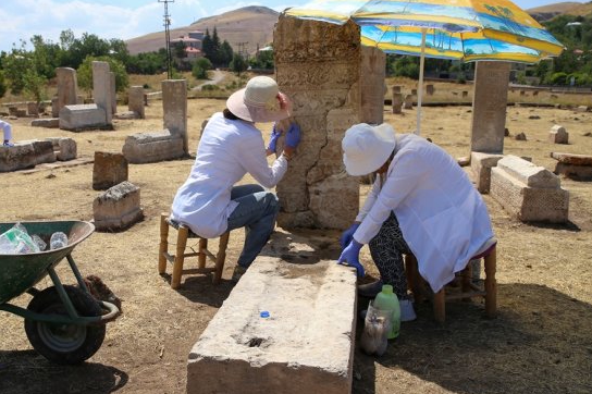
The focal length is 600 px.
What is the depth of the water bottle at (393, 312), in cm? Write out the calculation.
Edges: (378, 292), (398, 335)
Actual size ≈ 30.4 cm
Size in pixels = sqrt((398 - 378)^2 + (335 - 292)^2) = 47 px
Distance from the camera = focal length * actual size / size in pixels = 600 * 30.4 / 47 = 388.1 cm
